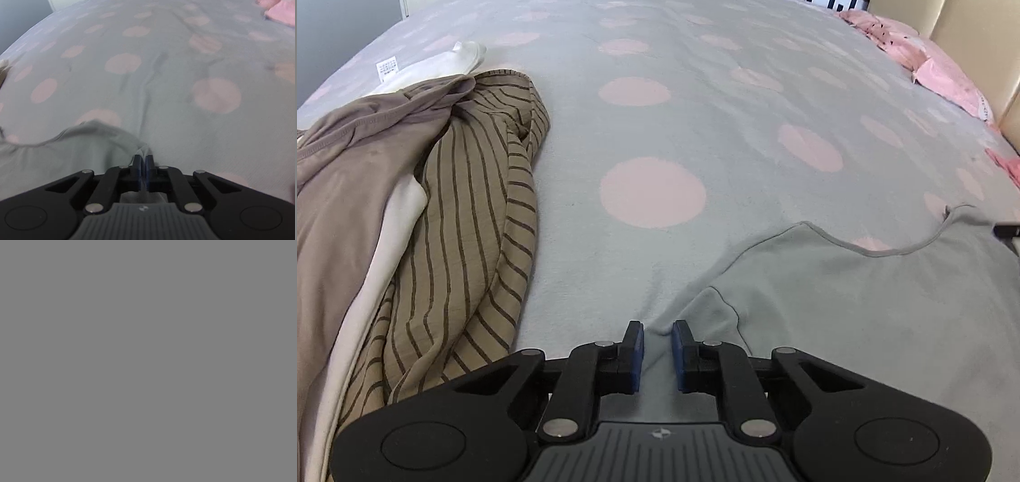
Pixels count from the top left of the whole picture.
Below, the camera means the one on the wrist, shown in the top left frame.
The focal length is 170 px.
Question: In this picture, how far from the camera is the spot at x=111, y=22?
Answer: That's 47.9 cm.

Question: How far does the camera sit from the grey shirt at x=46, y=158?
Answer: Around 19.7 cm.

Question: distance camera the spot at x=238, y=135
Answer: Looks like 17.7 cm.

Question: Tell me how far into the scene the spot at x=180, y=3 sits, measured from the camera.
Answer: Estimated at 52.2 cm.

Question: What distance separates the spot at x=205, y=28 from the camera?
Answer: The spot at x=205, y=28 sits about 35.3 cm away.

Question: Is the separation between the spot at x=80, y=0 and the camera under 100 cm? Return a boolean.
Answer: False

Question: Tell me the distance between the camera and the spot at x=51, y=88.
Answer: I'd estimate 30.0 cm.

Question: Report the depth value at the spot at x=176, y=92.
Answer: The camera is 23.3 cm from the spot at x=176, y=92.

